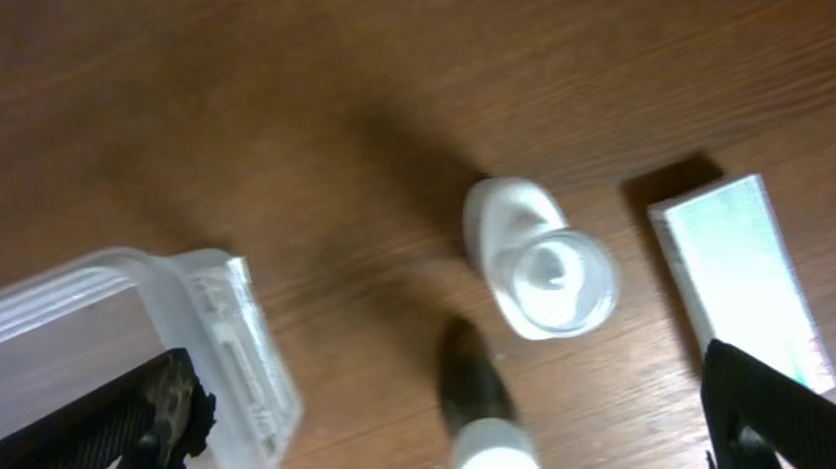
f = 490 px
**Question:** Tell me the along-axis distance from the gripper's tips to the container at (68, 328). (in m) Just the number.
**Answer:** 0.145

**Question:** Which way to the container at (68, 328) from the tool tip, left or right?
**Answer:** left

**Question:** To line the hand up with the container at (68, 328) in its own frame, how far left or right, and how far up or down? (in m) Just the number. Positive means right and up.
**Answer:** -0.206, -0.110

